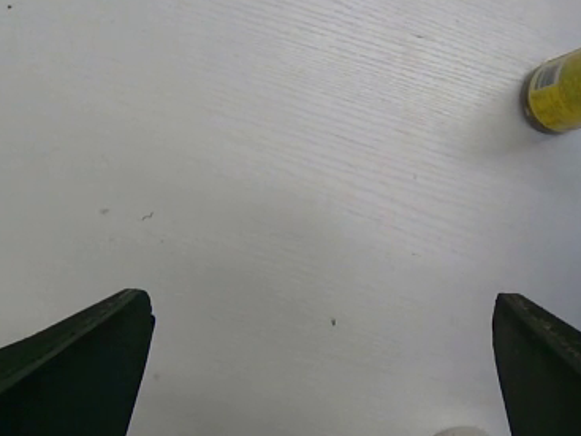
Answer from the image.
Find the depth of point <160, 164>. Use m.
0.383m

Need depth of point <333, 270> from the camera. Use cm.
38.3cm

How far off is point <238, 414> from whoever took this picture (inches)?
15.2in

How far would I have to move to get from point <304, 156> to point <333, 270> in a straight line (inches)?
2.8in

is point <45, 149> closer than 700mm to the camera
Yes

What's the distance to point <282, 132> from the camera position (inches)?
15.0in

